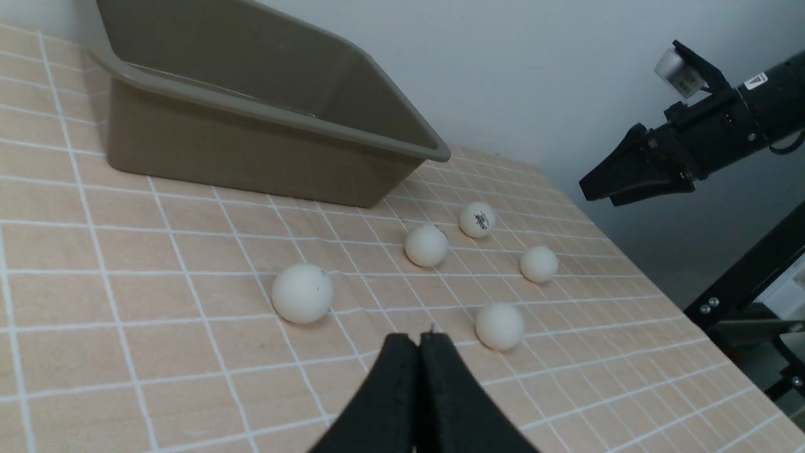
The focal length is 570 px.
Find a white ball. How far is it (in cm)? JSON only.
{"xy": [303, 284], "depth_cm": 35.0}
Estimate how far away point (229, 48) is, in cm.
55.1
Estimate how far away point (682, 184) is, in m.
0.48
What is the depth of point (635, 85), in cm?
92.1
